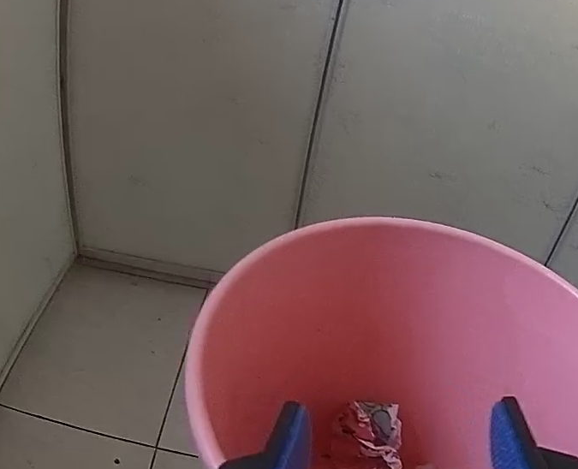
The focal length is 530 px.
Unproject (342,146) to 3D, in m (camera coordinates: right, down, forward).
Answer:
(0.070, -0.120, 0.715)

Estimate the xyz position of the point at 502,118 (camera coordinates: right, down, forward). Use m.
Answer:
(0.276, -0.159, 0.649)

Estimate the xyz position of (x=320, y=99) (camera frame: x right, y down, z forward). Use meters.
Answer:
(0.037, -0.177, 0.682)

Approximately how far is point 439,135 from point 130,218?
1.638 ft

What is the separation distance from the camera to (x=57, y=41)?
67.1 centimetres

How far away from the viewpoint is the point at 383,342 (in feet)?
1.101

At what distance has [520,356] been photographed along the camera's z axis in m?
0.293

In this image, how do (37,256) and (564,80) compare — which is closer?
(564,80)

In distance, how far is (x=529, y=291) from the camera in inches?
11.22

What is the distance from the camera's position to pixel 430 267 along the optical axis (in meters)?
0.309

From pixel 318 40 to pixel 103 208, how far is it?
1.453 feet

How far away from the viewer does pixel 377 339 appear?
334 mm

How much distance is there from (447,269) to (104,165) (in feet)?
2.087

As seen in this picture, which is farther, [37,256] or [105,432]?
[37,256]

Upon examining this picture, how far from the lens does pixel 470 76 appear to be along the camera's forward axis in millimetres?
626

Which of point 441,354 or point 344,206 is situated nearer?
point 441,354

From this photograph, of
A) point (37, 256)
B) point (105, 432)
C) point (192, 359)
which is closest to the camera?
point (192, 359)

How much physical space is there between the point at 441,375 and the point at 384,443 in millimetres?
65

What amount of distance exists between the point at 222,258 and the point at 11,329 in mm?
361

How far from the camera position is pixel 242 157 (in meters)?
0.750

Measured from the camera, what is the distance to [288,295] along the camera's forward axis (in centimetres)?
28.4

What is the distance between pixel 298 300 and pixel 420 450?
0.552ft

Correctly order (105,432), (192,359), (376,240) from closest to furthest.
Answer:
(192,359), (376,240), (105,432)
